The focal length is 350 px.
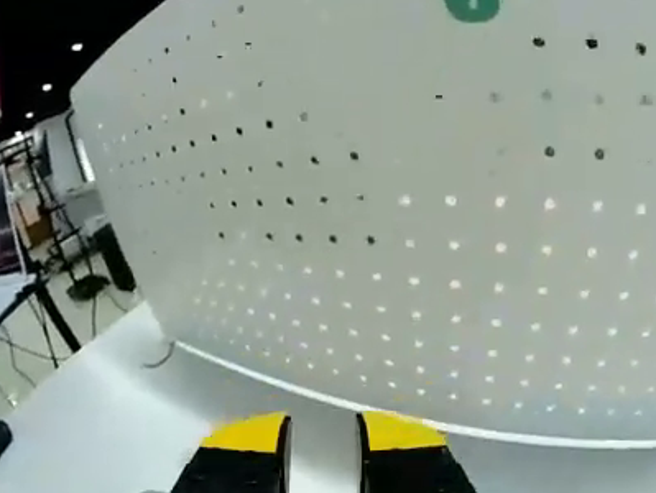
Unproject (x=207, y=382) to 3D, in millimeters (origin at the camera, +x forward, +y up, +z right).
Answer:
(368, -158, -140)

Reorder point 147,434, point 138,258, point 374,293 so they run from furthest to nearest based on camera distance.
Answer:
point 138,258 > point 147,434 > point 374,293

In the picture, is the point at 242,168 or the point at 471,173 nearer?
the point at 471,173

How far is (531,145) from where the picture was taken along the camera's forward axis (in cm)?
13.5

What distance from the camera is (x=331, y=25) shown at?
0.497 ft

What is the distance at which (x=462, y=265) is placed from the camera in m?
0.18

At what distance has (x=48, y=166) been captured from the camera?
2.14m

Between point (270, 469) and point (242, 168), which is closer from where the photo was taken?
point (270, 469)

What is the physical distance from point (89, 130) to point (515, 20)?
1.330ft

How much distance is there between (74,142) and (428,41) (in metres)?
7.34

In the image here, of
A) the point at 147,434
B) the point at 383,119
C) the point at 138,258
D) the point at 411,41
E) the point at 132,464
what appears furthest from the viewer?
the point at 138,258

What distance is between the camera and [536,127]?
0.13 m

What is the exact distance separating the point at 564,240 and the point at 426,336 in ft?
0.36

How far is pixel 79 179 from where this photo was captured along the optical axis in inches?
209.15

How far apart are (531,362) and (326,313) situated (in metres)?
0.15

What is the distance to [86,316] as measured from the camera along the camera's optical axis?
7.289ft

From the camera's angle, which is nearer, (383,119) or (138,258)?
(383,119)

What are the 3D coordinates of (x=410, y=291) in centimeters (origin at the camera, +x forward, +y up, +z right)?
(20.9, -2.8, 5.1)

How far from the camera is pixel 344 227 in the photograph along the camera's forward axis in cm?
21.0

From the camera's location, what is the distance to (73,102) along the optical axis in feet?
1.01

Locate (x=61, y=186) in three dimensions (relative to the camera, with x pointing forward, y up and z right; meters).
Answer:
(4.938, 1.128, -4.870)

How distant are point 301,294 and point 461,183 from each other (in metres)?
0.15

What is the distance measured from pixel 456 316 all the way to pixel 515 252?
59mm
